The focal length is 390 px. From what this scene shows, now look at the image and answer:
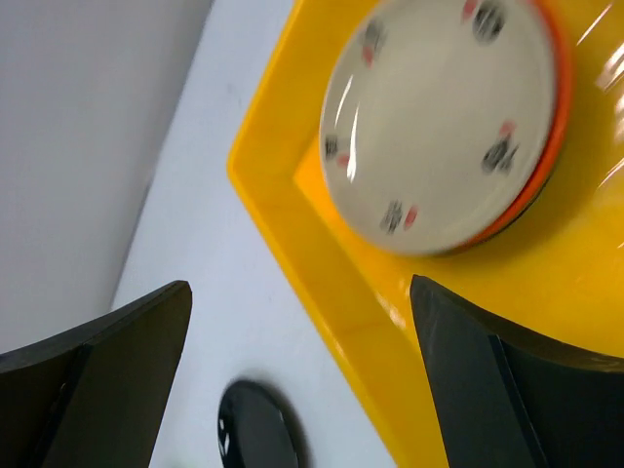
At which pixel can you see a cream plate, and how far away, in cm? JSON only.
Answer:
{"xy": [439, 128], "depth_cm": 21.7}

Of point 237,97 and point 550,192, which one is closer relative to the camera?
point 550,192

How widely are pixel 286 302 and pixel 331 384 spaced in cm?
8.9

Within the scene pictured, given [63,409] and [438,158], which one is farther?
[438,158]

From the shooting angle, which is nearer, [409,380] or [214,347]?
[409,380]

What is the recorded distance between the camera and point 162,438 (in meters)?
0.63

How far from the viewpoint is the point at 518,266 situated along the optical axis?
21.4cm

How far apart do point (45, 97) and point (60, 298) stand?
46.1 cm

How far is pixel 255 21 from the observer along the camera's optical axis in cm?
41.5

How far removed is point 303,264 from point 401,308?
0.08 m

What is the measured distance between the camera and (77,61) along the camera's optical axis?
497 millimetres

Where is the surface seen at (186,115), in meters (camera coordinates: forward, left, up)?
(0.549, 0.182, 0.174)

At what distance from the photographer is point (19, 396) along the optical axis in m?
0.06

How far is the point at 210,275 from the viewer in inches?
19.49

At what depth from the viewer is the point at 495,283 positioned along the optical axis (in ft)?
0.73

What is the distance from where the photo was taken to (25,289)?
0.73m

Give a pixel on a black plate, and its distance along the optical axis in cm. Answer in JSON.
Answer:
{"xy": [255, 429], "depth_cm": 40.4}

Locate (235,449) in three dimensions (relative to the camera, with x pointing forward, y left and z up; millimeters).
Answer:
(426, 87, -237)

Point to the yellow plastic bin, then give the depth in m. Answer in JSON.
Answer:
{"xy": [331, 283], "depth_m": 0.277}

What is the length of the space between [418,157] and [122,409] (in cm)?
19.5
